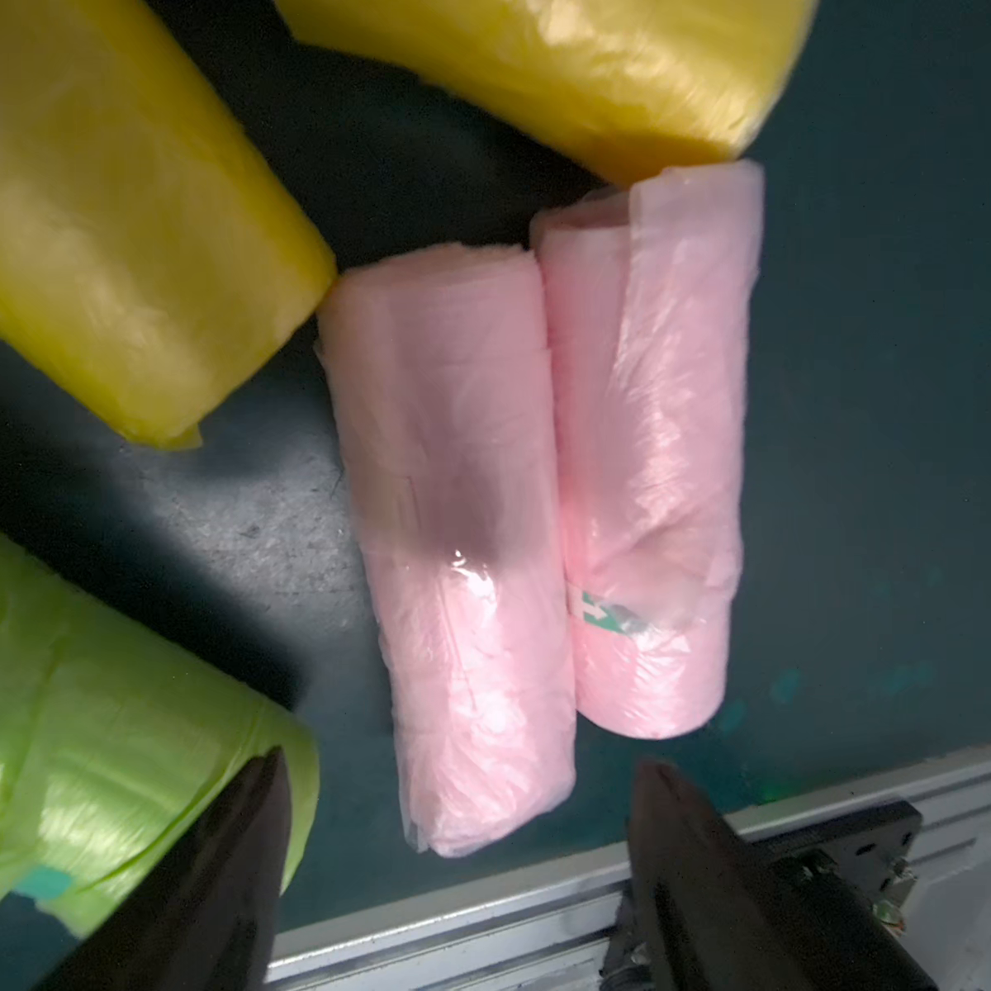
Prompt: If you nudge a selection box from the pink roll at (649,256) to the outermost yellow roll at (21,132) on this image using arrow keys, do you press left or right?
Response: Left

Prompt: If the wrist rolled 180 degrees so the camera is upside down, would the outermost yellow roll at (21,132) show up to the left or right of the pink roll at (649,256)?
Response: Right

